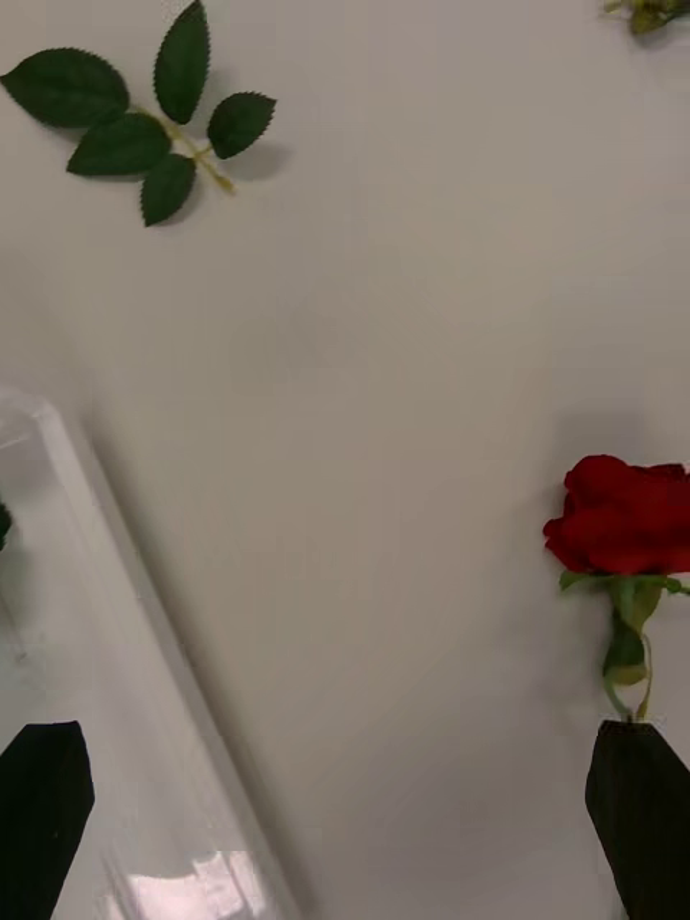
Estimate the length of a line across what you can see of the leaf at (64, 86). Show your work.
True size ≈ 4.1 cm
Endpoints: (64, 49), (64, 127)
Size in pixels = 127 - 49 = 78 px
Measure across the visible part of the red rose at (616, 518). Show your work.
True size ≈ 6.2 cm
Endpoints: (616, 457), (616, 572)
Size in pixels = 572 - 457 = 115 px
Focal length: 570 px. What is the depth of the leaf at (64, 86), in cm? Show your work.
Distance from the camera = focal length * true size / size in pixels = 570 * 4.1 / 78 = 30.0 cm
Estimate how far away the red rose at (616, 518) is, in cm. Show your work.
Distance from the camera = focal length * true size / size in pixels = 570 * 6.2 / 115 = 30.7 cm
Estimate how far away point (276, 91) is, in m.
0.343
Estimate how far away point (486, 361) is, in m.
0.345
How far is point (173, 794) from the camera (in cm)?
28.2
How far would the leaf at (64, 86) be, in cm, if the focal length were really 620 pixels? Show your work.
Distance from the camera = focal length * true size / size in pixels = 620 * 4.1 / 78 = 32.6 cm
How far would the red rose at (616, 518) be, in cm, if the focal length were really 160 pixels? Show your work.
Distance from the camera = focal length * true size / size in pixels = 160 * 6.2 / 115 = 8.6 cm
